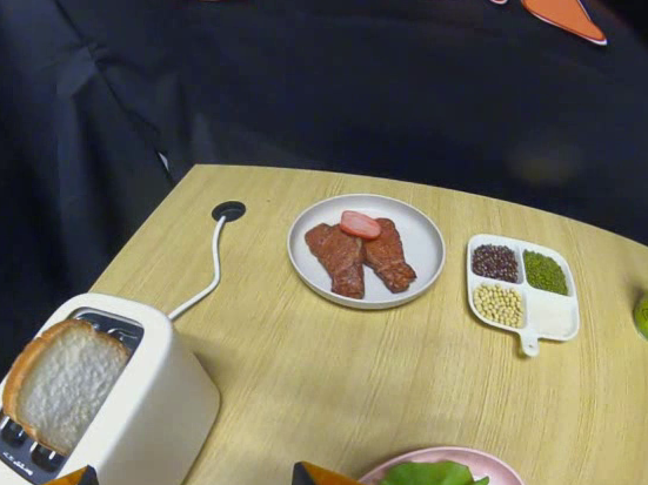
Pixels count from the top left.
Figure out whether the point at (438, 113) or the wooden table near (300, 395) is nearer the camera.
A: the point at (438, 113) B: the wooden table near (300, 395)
B
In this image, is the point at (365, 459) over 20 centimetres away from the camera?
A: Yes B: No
A
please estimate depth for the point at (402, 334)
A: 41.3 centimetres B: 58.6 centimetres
A
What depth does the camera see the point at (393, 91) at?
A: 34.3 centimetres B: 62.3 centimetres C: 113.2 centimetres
B
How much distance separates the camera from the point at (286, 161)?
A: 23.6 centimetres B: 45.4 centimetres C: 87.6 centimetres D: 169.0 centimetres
C
